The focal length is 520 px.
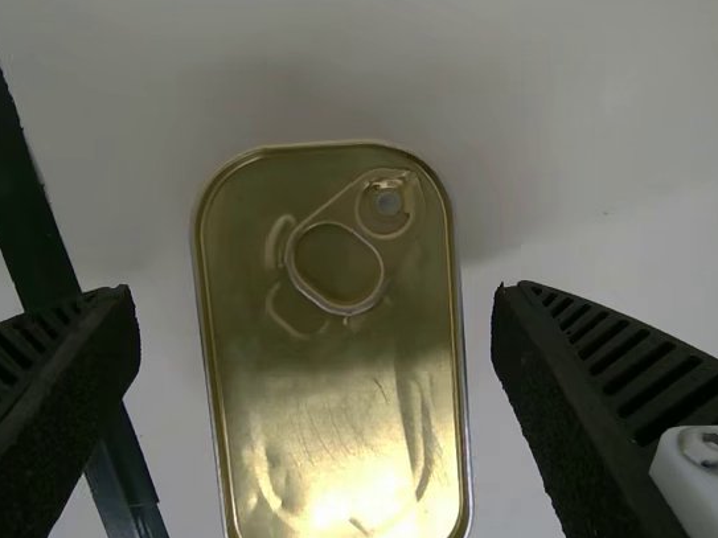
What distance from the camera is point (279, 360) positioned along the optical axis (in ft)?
0.375

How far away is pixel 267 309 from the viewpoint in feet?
0.369

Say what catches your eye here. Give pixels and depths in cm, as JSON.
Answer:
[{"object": "tin", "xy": [340, 439], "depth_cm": 11.6}]

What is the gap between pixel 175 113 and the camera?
151mm

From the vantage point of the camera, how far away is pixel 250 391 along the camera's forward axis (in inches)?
4.55

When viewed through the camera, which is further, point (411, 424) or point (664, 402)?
point (411, 424)

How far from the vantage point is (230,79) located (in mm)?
150

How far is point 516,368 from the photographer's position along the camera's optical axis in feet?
0.335

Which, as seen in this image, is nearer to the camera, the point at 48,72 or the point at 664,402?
the point at 664,402

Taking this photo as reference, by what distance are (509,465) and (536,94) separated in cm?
11.6

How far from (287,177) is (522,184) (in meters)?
0.081

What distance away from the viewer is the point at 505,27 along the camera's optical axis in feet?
0.494

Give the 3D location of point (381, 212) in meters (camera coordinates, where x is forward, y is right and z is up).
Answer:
(0.109, 0.005, 0.012)

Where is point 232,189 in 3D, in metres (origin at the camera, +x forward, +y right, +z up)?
(0.107, -0.026, 0.016)

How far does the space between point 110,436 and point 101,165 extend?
0.084 m

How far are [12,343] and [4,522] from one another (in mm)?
32

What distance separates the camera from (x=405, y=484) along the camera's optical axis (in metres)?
0.117

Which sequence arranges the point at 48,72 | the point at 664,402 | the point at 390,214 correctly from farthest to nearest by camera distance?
the point at 48,72
the point at 390,214
the point at 664,402
